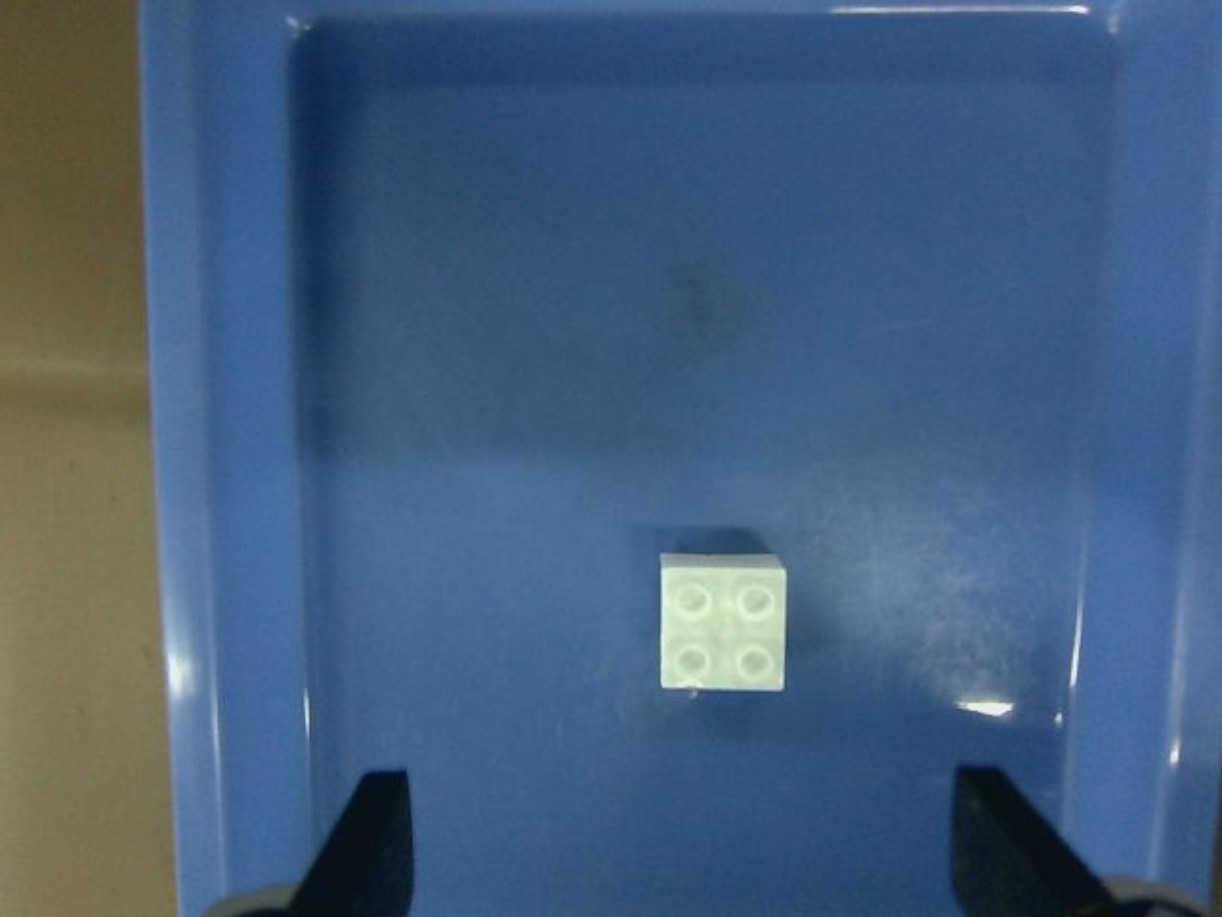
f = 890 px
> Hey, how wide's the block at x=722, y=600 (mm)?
I'd say 33 millimetres.
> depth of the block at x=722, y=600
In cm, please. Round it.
24 centimetres.
